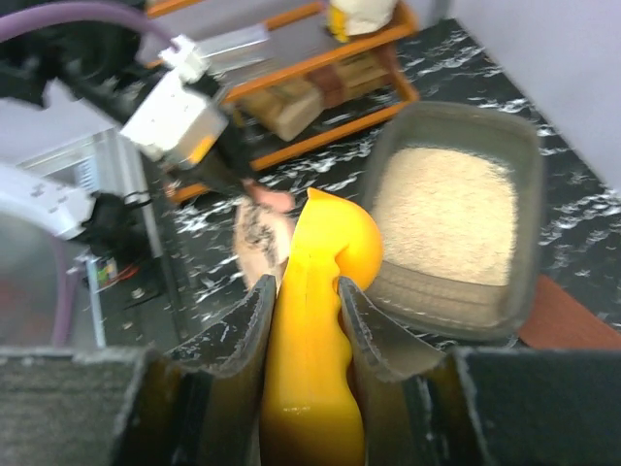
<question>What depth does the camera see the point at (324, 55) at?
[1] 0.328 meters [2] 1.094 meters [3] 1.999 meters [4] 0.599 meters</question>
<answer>4</answer>
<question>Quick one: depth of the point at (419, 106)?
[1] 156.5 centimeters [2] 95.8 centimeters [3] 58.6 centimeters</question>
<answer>3</answer>
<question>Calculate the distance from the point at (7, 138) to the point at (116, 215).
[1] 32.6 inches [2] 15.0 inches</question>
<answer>2</answer>
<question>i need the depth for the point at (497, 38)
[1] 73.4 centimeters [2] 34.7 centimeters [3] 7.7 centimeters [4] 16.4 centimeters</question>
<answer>1</answer>
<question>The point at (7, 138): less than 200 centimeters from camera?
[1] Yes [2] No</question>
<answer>1</answer>
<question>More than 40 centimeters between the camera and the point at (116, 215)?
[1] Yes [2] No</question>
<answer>1</answer>
